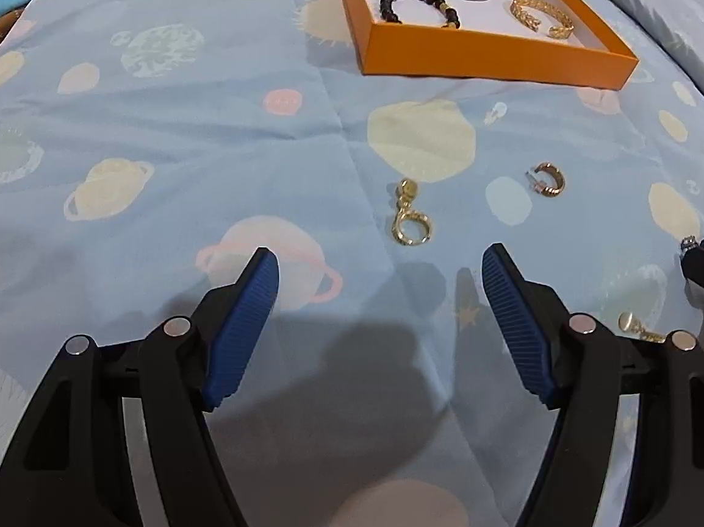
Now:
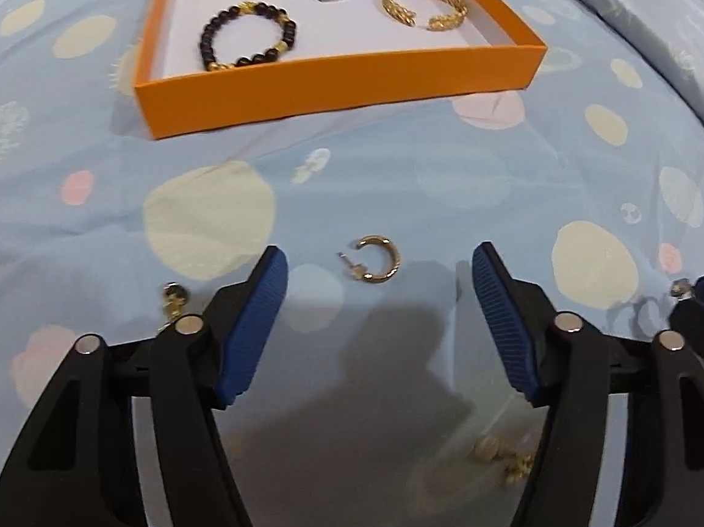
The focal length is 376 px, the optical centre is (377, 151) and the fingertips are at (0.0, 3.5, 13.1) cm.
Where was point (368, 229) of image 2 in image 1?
[541, 160]
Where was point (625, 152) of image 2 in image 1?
[687, 146]
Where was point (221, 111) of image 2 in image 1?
[428, 61]
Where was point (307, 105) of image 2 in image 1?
[483, 71]
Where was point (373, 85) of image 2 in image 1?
[527, 65]
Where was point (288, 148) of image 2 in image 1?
[475, 98]
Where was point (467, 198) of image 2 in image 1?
[594, 153]
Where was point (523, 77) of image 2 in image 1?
[619, 81]
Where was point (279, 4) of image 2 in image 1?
out of view
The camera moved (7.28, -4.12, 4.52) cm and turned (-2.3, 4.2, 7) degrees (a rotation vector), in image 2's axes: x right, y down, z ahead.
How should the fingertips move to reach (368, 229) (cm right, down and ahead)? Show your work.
Match in image 1: (541, 160)
Lens distortion: too large to triangulate
Depth ≈ 14.1 cm
Right of the camera = (x - centre x) · depth / focal length = (368 - 377) · 14.1 / 376 = -0.3 cm
Down from the camera = (y - centre y) · depth / focal length = (229 - 151) · 14.1 / 376 = 2.9 cm
Offset = (right, down, depth) - fingertips = (-0.3, 2.9, 14.1) - (0.0, 3.5, 13.1) = (-0.3, -0.6, 1.0) cm
Between the fingers? maybe
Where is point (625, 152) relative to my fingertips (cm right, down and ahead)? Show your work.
Match in image 1: (687, 146)
Lens distortion: too large to triangulate
Depth ≈ 19.2 cm
Right of the camera ≈ 15.1 cm
Down from the camera ≈ 0.0 cm
Offset = (right, down, depth) - fingertips = (15.1, 0.0, 19.2) - (0.0, 3.5, 13.1) = (15.1, -3.5, 6.1) cm
Between the fingers? no
